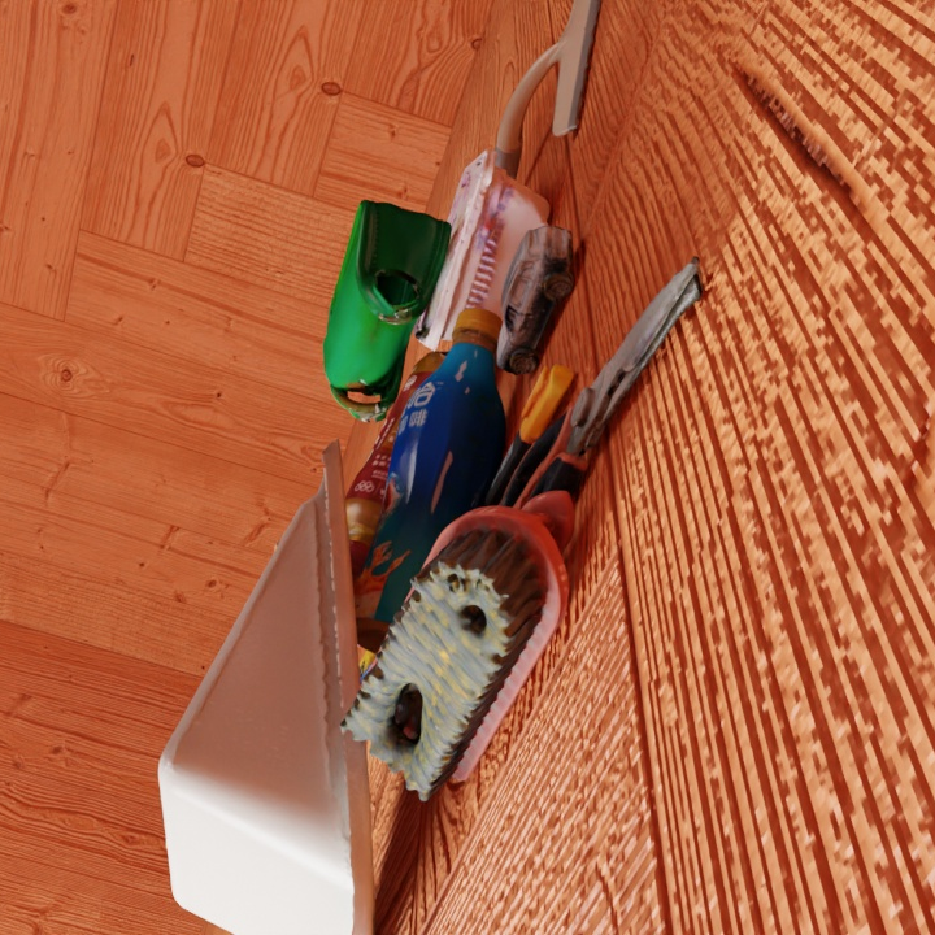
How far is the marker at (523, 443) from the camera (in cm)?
61.7
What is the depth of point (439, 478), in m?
0.663
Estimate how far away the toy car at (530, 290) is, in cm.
67.6
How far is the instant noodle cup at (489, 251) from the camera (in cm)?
85.9
